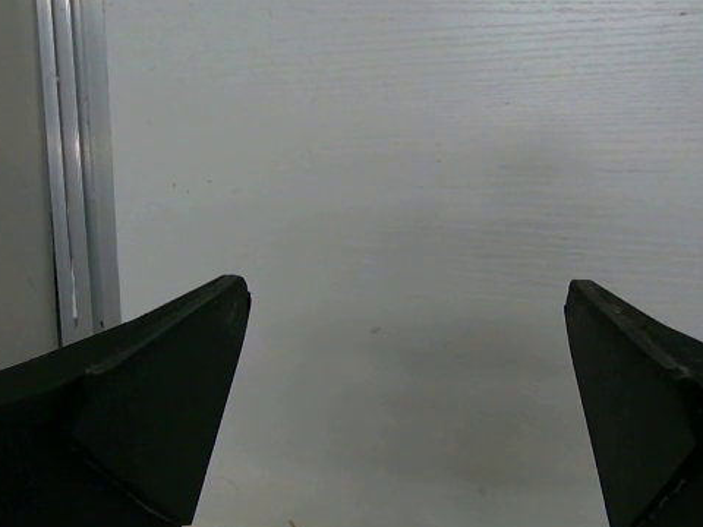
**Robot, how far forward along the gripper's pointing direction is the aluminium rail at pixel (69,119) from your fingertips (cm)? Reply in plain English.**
19.4 centimetres or so.

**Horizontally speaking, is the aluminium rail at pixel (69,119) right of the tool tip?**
No

